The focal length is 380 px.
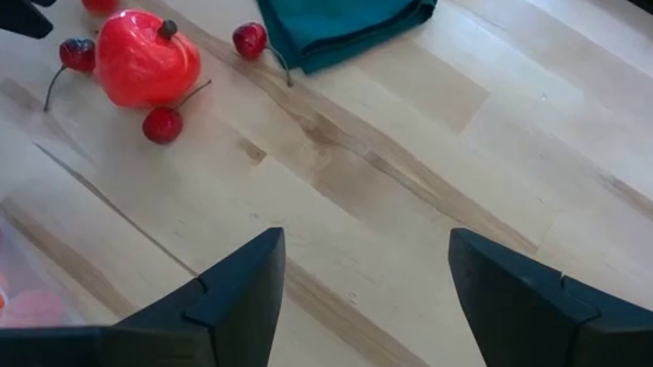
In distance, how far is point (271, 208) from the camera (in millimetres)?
244

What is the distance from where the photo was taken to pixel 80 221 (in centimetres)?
24.1

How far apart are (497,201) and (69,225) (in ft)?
0.89

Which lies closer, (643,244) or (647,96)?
(643,244)

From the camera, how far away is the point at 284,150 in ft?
0.83

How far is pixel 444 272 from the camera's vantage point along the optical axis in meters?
0.23

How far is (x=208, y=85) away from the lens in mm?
266

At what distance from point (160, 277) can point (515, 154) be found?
0.792 feet

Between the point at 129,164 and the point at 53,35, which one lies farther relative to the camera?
the point at 53,35

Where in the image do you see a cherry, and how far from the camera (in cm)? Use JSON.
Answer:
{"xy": [249, 40], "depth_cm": 25.5}

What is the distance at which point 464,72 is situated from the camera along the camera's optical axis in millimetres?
271

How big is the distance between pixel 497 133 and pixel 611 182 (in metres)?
0.08

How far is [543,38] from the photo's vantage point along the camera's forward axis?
279 mm

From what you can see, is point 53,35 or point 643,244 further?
point 53,35

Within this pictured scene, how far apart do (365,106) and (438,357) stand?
0.17 meters

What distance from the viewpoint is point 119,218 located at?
0.793 feet

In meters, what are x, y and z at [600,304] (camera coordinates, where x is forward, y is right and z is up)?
(0.063, 0.047, -0.021)

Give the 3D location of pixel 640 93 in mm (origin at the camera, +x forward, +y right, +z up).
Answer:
(268, 230, 66)
